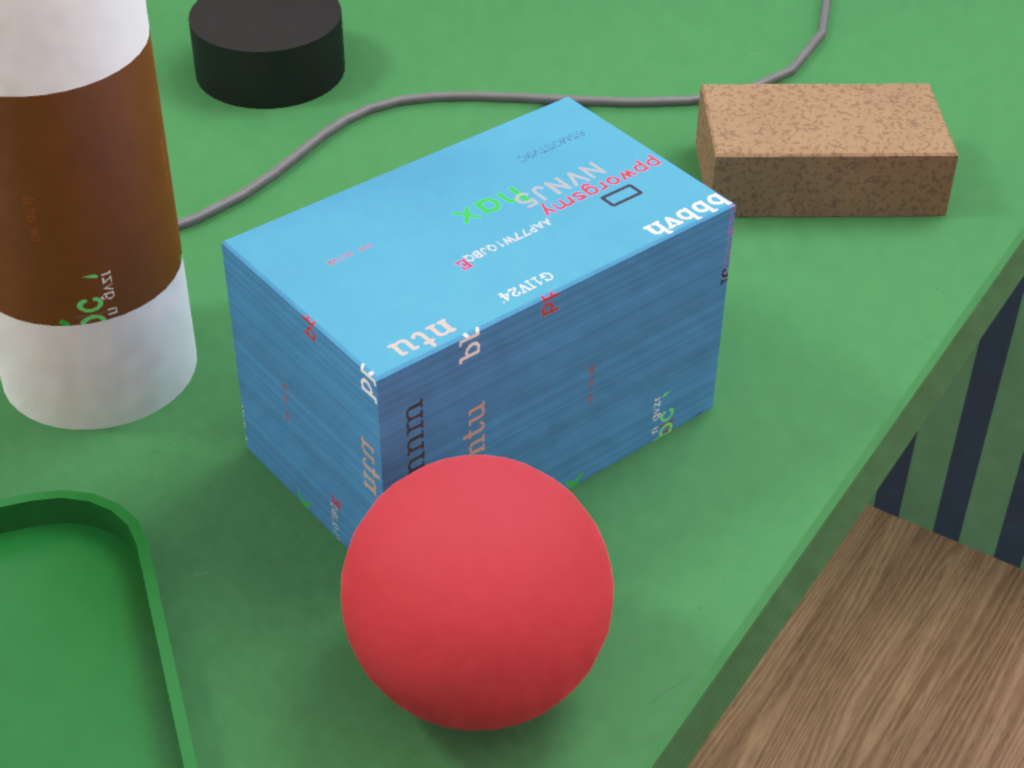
Camera distance of the ball near (477, 593)? Reply in plain English.
It's 381 millimetres away.

i need the depth for the spot at pixel (982, 733)
Reply in plain English.
The depth is 1233 millimetres.

Check whether the spot at pixel (775, 720) lies at a greater depth than the box near (826, 149). Answer yes or no.
Yes.

Distance from the box near (826, 149) to the ball near (477, 593)? Reply in plain English.
Somewhere around 262 millimetres.

Say which is nearer to the lens: the spot at pixel (787, 207) or the spot at pixel (600, 519). Reply in plain English.
The spot at pixel (600, 519), by the look of it.

